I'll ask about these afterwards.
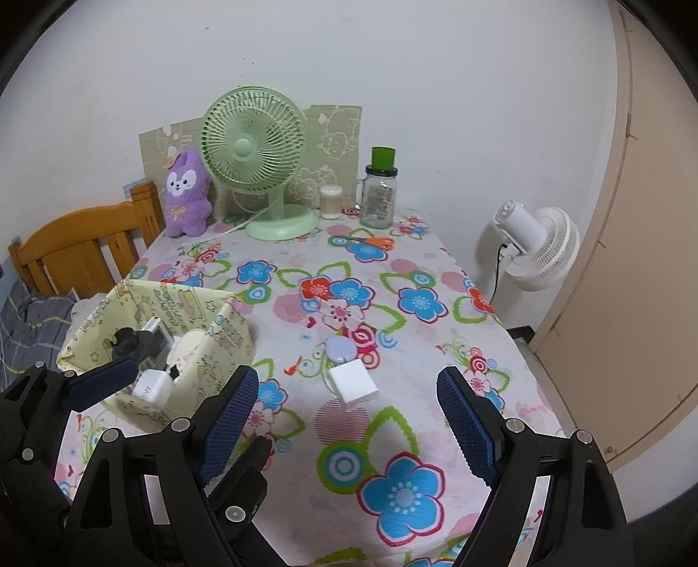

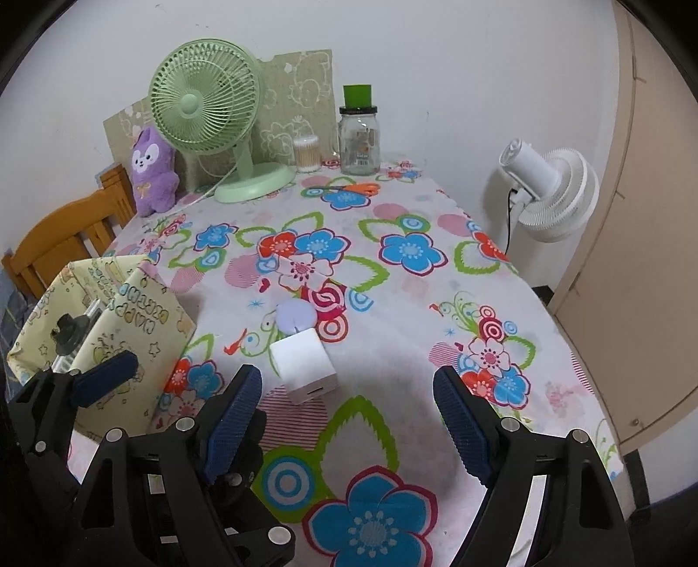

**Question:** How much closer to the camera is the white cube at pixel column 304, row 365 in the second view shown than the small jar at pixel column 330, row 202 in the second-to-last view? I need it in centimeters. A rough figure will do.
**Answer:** 43 cm.

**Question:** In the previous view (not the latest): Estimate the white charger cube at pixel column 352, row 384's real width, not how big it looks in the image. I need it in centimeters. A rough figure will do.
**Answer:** 4 cm.

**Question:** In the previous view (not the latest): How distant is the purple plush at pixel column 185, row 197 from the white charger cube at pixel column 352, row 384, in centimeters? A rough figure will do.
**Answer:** 56 cm.

